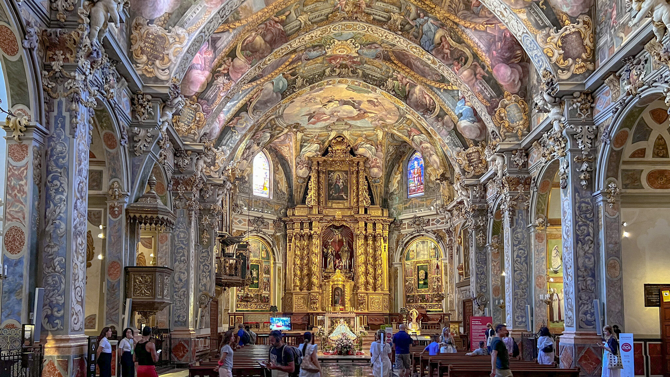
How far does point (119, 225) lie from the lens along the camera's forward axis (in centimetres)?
1547

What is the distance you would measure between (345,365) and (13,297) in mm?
13833

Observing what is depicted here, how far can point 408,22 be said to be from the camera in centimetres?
2286

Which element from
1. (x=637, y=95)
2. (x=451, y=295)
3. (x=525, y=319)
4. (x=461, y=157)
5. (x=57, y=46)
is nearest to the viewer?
(x=57, y=46)

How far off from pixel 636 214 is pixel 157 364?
41.4ft

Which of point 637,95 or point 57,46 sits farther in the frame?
point 637,95

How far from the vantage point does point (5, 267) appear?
10.4m

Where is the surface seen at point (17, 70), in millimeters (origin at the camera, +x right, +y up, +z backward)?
(-4657, 1730, -10461)

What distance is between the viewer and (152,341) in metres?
10.0

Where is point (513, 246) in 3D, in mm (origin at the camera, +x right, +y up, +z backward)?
(5337, -1746, -21328)

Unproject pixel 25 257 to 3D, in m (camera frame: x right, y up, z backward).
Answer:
(-4.53, -1.00, -10.45)

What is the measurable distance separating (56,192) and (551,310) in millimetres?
16266

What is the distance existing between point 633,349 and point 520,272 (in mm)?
8247

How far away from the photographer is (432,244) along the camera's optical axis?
119ft

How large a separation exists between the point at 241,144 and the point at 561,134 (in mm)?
14656

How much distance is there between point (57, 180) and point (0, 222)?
8.19ft

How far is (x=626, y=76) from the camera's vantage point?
46.9ft

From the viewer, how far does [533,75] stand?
68.7 ft

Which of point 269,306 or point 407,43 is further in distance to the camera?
point 269,306

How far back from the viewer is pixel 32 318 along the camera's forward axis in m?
10.4

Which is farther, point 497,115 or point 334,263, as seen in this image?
point 334,263

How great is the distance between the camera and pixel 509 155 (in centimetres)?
2166

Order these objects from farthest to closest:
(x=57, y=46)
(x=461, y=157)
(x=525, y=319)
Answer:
1. (x=461, y=157)
2. (x=525, y=319)
3. (x=57, y=46)
